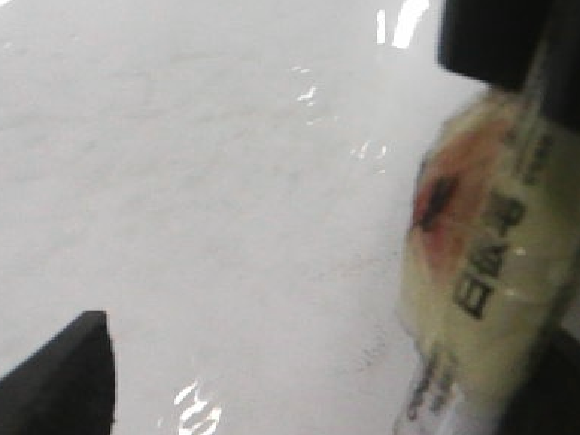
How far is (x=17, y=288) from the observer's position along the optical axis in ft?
0.604

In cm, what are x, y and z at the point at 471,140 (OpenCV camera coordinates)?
(2.7, -1.1, 10.6)

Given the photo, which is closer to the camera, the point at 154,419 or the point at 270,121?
the point at 154,419

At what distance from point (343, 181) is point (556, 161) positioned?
0.135 metres

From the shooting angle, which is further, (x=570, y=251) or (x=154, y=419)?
(x=154, y=419)

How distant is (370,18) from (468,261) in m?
0.164

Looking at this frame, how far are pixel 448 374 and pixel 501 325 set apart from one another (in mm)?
13

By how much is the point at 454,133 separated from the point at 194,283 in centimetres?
10.2

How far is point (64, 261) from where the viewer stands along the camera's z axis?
0.621ft

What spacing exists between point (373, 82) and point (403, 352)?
3.43 inches

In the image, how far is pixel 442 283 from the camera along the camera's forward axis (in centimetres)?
10.7

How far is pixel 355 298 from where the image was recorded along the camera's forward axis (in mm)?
210

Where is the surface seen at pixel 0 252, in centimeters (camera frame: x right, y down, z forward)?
(-7.1, 0.8, 18.5)

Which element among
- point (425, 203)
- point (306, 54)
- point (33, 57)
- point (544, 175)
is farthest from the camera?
point (306, 54)

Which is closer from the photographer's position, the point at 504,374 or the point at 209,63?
the point at 504,374

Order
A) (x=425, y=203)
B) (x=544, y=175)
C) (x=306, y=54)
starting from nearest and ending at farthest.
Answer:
(x=544, y=175)
(x=425, y=203)
(x=306, y=54)

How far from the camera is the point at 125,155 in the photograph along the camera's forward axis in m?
0.203

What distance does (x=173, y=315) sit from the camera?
0.635 feet

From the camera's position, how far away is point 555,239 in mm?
92

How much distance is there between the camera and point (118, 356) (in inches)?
7.33

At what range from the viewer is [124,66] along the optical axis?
0.695 feet

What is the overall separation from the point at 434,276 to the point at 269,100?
0.127 metres

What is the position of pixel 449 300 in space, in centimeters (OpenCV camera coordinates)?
(2.3, 1.2, 10.4)
